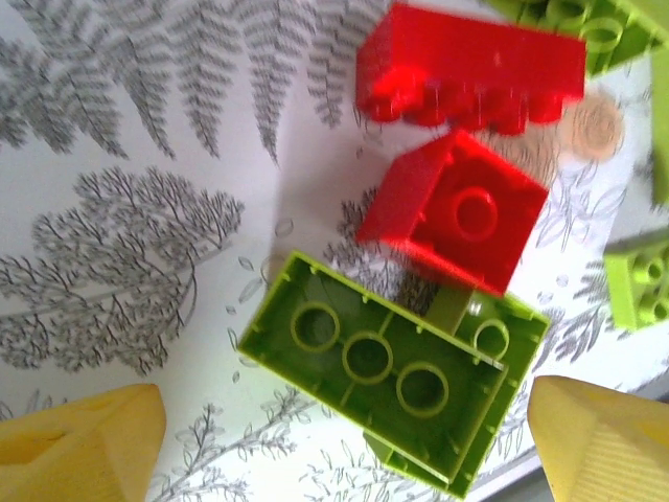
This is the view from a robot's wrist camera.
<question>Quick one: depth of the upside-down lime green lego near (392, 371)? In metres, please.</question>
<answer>0.109 metres</answer>
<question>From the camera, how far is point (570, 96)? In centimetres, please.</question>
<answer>12.0 centimetres</answer>
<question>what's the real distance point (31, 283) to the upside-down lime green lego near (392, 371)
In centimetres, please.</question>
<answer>10.2 centimetres</answer>
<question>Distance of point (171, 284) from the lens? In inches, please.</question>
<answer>4.8 inches</answer>
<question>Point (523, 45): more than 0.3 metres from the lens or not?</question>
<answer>nope</answer>
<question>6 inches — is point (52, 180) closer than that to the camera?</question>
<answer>yep</answer>
